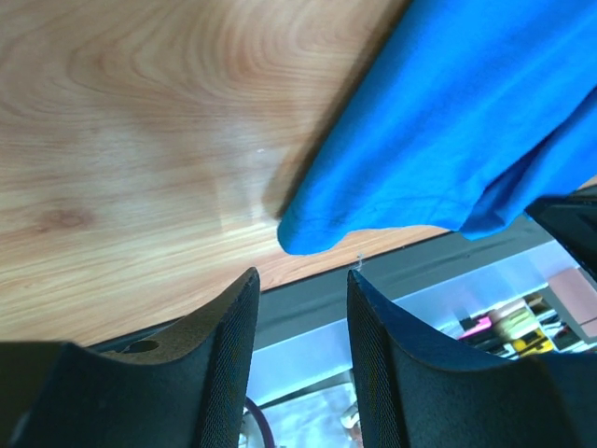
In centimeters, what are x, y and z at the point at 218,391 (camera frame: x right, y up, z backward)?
(-1.9, -3.6, -7.8)

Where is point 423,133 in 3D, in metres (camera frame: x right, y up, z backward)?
(0.045, 0.035, -0.137)

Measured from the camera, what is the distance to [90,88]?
8.5 cm

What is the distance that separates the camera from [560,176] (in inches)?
9.01

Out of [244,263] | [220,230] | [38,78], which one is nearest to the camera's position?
[38,78]

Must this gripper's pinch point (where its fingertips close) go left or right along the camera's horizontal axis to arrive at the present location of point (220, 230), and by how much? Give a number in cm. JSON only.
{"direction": "left", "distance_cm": 3.5}

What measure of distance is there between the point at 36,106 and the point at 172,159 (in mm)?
37

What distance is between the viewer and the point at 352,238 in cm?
21.7

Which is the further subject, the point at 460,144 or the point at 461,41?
the point at 460,144

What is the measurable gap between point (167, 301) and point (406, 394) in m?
0.163

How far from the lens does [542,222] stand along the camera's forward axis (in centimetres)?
27.4

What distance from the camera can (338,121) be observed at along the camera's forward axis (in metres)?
0.126

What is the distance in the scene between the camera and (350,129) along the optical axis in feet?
0.402

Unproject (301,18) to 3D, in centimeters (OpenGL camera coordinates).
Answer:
(-0.1, 5.2, -9.0)

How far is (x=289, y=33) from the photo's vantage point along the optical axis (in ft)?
0.304

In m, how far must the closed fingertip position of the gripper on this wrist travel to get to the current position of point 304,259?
0.069

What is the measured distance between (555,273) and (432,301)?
494 millimetres

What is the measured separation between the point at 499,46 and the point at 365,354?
10.4 cm

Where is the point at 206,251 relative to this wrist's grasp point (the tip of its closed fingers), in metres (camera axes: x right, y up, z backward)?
(-0.044, 0.009, -0.018)

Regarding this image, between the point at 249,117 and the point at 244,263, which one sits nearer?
the point at 249,117

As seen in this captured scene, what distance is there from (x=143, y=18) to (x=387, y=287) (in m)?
0.285

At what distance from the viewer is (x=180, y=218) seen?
0.140 metres

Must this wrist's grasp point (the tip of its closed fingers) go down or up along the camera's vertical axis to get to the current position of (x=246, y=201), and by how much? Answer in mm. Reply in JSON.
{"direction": "up", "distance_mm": 31}

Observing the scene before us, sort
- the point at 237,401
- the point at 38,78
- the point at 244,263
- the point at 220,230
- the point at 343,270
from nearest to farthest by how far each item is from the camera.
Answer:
the point at 38,78
the point at 237,401
the point at 220,230
the point at 244,263
the point at 343,270

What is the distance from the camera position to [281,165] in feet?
0.446

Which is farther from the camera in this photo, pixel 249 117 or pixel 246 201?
pixel 246 201

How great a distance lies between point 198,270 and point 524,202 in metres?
0.193
